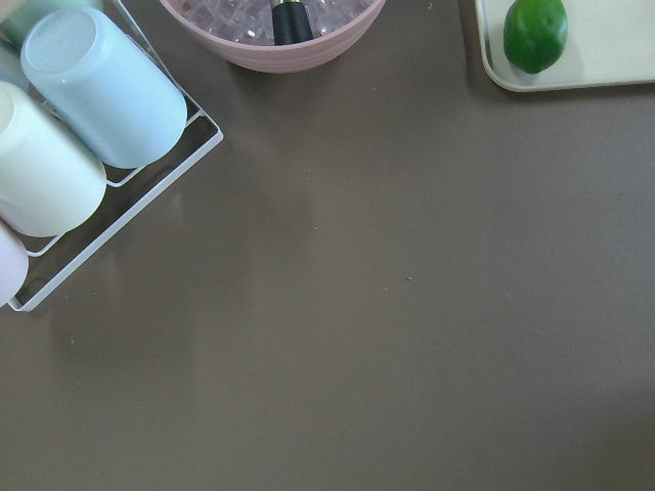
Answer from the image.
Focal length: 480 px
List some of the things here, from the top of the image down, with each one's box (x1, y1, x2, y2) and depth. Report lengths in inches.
pink bowl: [160, 0, 386, 73]; 14.2 in
white tray: [476, 0, 655, 92]; 16.7 in
white wire rack: [9, 0, 223, 312]; 15.8 in
green lime: [504, 0, 568, 74]; 14.9 in
black handled utensil: [270, 0, 313, 45]; 14.2 in
light blue cup: [21, 7, 187, 169]; 11.3 in
white cup: [0, 82, 106, 237]; 11.5 in
pale pink cup: [0, 222, 29, 307]; 12.2 in

